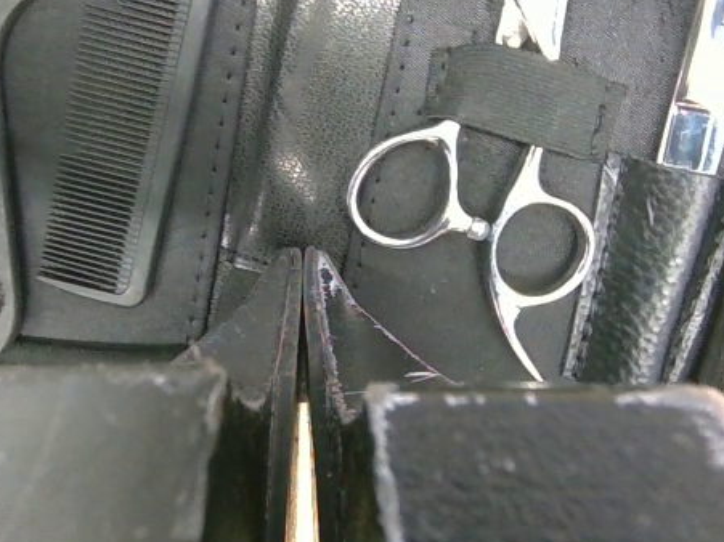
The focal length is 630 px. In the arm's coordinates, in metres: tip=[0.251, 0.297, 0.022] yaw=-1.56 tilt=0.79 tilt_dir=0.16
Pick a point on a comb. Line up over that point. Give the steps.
Comb: at (97, 116)
Where the gripper would land: (305, 263)
Gap right in the image ≈ -0.047 m
Gap up in the image ≈ 0.035 m
Image right, in the arm's axes = (cos(yaw), sin(yaw)) = (cos(-1.56), sin(-1.56)) = (0.011, -1.000)
Image up, in the arm's axes = (-sin(yaw), cos(yaw)) = (1.000, 0.011)
Move = gap right * image right + gap up * image up = -0.047 * (0.011, -1.000) + 0.035 * (1.000, 0.011) = (0.034, 0.047) m
Goal = tip + move = (0.251, 0.297) + (0.034, 0.047) = (0.285, 0.344) m
Distance to move = sqrt(0.034^2 + 0.047^2) = 0.058 m
Lined up to begin with (within 0.02 m)? 0.058 >= 0.02, so no
